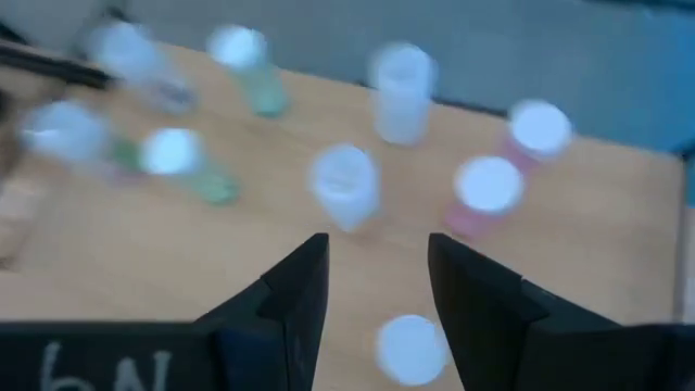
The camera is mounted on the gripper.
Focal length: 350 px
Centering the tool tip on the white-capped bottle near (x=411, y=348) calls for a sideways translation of 1.5 centimetres to the right.
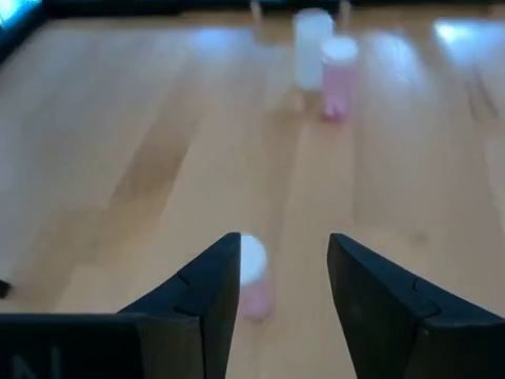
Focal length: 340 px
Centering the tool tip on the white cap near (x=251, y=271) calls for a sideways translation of 1.2 centimetres to the left.
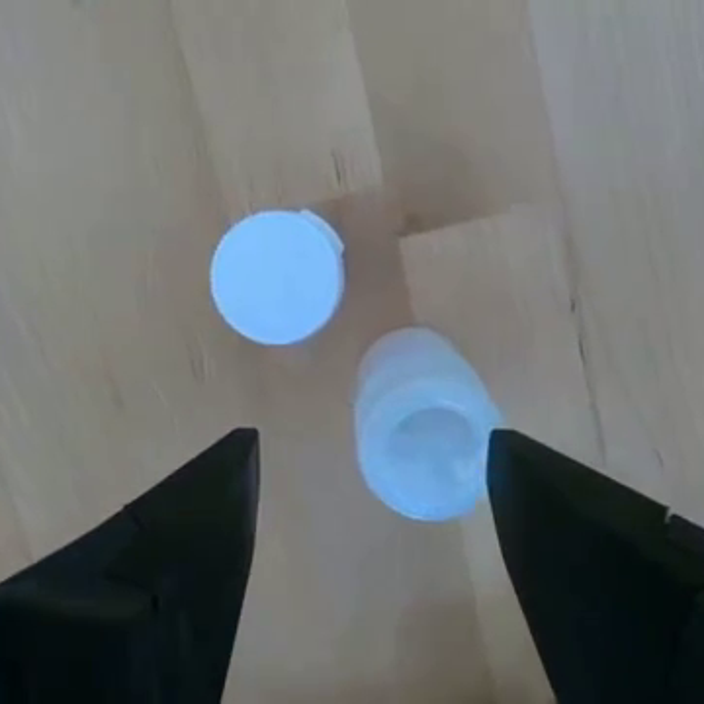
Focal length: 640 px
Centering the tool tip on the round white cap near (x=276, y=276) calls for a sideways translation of 1.8 centimetres to the left.
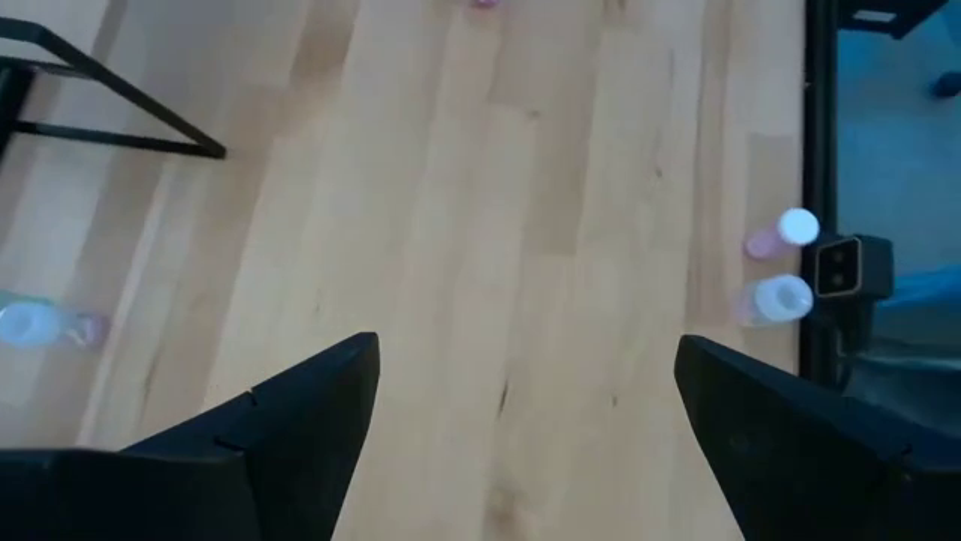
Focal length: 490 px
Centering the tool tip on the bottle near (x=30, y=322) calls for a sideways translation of 33.8 centimetres to the left.
